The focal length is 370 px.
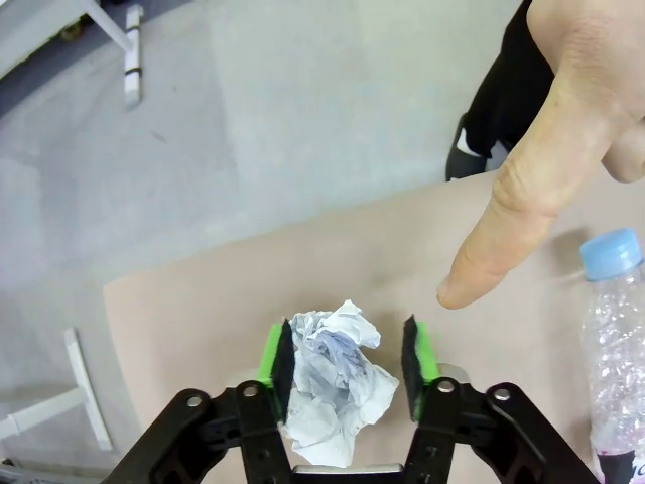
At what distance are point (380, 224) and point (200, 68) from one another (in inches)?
48.20

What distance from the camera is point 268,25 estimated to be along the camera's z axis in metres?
1.110

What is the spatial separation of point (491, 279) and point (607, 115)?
6.9 cm

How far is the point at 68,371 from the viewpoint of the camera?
1.107 meters

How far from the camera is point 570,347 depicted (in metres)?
0.162

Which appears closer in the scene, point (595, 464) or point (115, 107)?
point (595, 464)

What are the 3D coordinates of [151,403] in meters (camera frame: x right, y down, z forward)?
(-0.099, 0.089, 0.179)

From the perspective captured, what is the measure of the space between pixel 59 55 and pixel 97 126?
58.6cm

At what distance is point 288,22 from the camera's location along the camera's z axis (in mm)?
1104

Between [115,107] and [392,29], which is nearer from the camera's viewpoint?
[392,29]

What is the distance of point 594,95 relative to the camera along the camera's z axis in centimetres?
6.9

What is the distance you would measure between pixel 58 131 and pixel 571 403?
171.1 cm

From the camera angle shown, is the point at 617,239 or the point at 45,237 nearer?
the point at 617,239

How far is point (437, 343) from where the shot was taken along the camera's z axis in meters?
0.169

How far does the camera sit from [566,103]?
7.6 cm

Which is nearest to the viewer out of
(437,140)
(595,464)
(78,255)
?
(595,464)

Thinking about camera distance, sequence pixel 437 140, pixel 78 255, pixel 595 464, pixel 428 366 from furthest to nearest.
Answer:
pixel 78 255
pixel 437 140
pixel 595 464
pixel 428 366

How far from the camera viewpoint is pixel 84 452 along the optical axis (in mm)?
1087

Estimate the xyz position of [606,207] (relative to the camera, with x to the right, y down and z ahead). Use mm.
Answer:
(158, -23, 164)

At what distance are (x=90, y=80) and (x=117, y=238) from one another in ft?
2.350

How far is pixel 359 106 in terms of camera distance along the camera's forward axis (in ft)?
3.478

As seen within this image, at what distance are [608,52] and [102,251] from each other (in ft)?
4.463

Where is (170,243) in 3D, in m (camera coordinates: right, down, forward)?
(-0.494, -0.013, 1.092)
